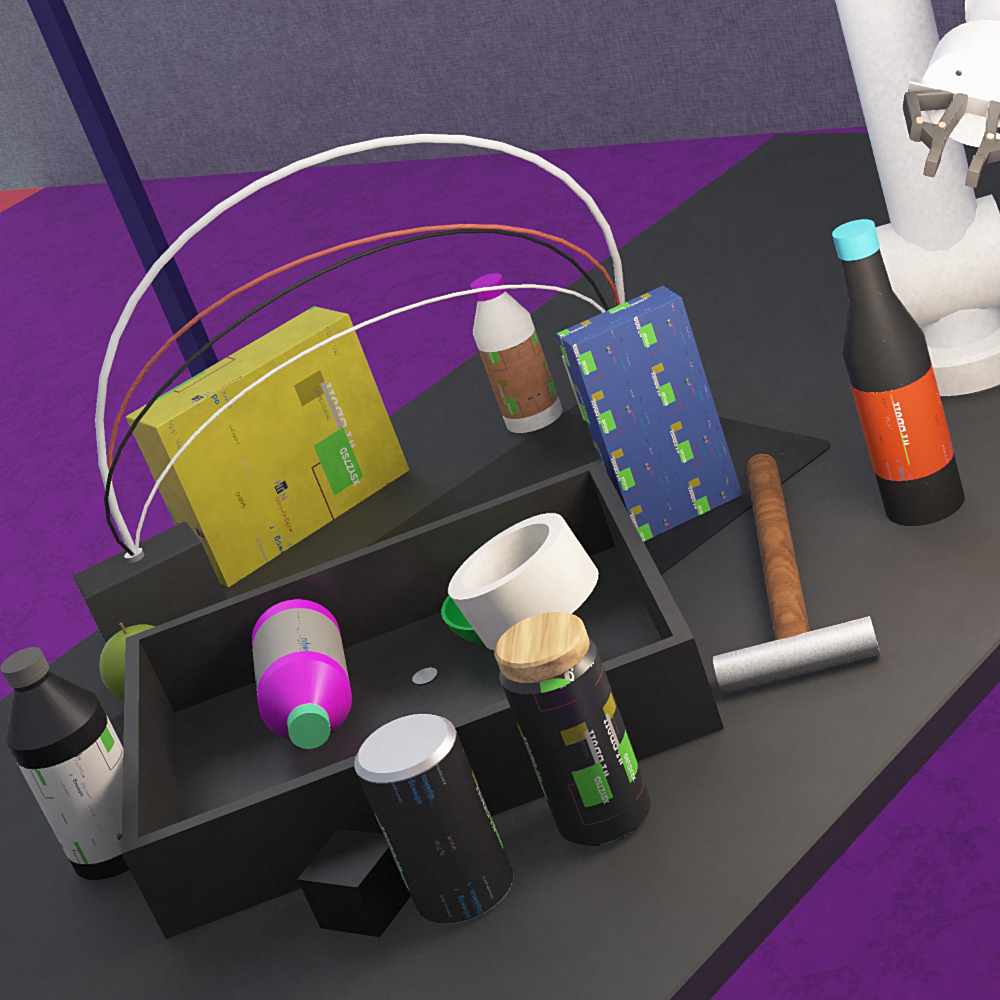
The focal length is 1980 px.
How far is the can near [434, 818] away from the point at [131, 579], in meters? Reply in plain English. The actual distance between the can near [434, 818] and the point at [131, 579] is close to 0.53 metres.
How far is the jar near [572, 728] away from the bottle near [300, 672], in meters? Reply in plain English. The actual distance between the jar near [572, 728] and the bottle near [300, 672] is close to 0.30 metres.
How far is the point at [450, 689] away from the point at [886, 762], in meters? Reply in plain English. The actual distance between the point at [450, 689] and the point at [886, 762] is close to 0.37 metres.
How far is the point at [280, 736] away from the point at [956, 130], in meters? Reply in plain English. The actual distance between the point at [280, 736] and the point at [956, 130] is close to 0.66 metres.
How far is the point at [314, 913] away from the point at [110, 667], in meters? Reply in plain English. The actual distance between the point at [314, 913] and the point at [110, 667] is close to 0.39 metres.
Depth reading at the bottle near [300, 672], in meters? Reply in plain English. From the viewpoint of this photo, the bottle near [300, 672] is 1.45 metres away.
